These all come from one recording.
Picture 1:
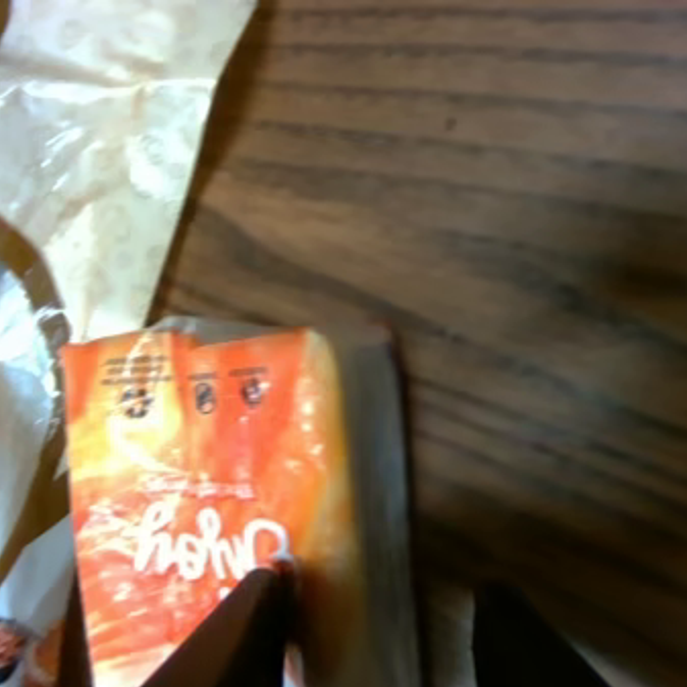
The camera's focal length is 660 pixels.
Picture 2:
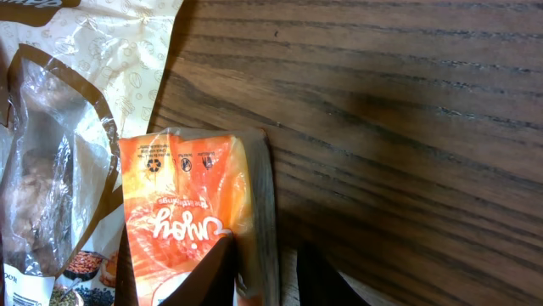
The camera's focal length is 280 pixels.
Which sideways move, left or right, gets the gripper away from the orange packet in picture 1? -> Right.
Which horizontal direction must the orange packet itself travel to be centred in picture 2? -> Right.
